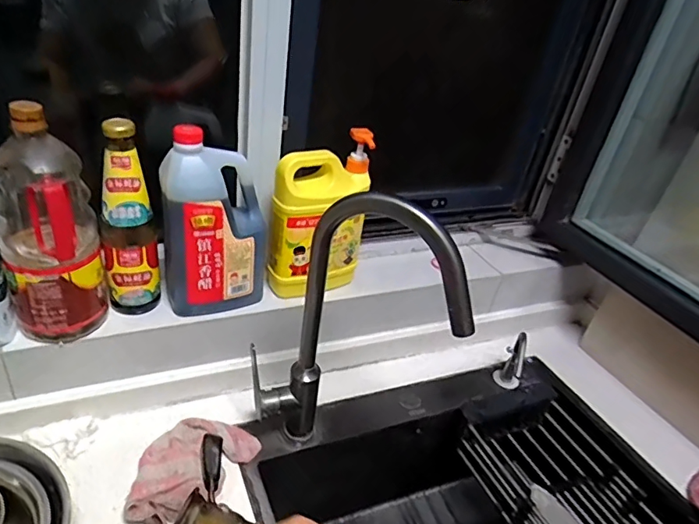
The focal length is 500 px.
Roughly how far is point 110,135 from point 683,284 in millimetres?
806

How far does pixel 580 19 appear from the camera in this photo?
864mm

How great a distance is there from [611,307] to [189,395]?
697 millimetres

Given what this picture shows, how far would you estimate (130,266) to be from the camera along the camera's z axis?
64.2 centimetres

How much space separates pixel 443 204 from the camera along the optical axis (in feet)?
3.21

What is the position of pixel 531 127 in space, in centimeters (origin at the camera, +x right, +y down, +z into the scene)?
(33.4, -25.0, 96.6)

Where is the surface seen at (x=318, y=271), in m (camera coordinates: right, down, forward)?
(-0.037, 0.011, 0.582)

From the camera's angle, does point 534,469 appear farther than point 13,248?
Yes

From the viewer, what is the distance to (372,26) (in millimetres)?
930

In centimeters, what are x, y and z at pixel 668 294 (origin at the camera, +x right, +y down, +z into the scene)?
(45.1, 4.6, 76.2)

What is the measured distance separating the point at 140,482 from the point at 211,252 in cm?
29.8

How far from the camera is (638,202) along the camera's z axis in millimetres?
974

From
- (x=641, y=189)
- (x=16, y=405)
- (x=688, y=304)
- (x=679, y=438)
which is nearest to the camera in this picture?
(x=16, y=405)

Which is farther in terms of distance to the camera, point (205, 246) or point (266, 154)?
point (266, 154)

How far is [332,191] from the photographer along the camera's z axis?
0.72m

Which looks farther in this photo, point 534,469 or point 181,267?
point 534,469

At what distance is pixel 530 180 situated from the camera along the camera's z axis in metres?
1.03

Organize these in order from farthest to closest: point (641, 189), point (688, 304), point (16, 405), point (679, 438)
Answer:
point (641, 189), point (679, 438), point (688, 304), point (16, 405)

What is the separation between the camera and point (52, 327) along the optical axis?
60.0cm

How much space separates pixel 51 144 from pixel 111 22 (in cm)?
91.7

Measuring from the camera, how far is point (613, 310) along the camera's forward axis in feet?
2.86

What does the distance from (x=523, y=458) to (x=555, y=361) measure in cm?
17.9

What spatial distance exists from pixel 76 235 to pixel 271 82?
32.3cm
